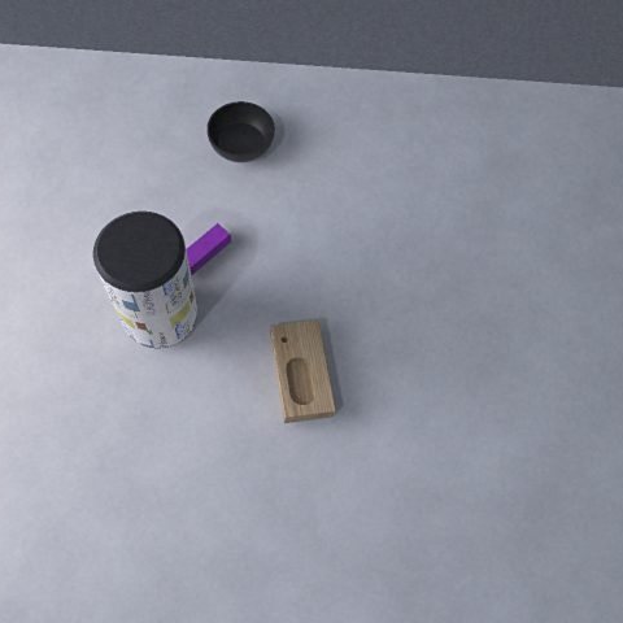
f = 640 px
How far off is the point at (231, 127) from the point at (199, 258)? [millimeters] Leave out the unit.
159
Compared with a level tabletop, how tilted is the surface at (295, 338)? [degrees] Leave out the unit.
0
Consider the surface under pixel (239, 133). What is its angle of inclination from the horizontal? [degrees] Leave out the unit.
0
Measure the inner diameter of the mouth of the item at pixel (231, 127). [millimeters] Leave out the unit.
62
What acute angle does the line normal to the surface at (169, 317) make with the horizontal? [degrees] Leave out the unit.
0
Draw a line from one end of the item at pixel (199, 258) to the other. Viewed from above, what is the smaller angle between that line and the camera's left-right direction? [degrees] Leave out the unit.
47
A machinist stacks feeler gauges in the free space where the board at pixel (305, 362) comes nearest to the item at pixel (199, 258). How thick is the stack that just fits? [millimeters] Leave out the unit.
89
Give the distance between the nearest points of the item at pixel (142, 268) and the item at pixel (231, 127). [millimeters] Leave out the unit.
134
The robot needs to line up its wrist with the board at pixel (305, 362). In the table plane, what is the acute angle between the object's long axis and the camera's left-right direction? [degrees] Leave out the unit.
80
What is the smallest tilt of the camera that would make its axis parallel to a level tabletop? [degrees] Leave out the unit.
66
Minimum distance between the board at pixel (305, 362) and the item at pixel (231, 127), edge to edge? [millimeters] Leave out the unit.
173
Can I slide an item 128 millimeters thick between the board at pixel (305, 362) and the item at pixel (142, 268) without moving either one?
No.
